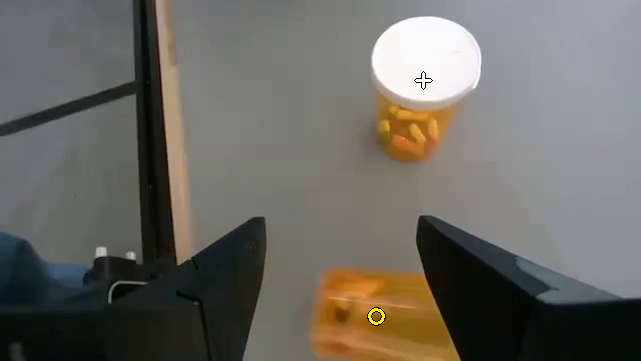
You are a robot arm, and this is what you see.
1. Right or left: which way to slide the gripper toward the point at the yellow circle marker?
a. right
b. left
a. right
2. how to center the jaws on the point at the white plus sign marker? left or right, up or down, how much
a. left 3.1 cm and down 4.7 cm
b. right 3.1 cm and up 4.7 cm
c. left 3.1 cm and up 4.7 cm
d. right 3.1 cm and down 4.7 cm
b. right 3.1 cm and up 4.7 cm
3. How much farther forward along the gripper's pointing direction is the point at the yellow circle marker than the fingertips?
1.2 cm
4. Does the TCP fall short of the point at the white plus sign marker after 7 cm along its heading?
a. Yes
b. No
b. No
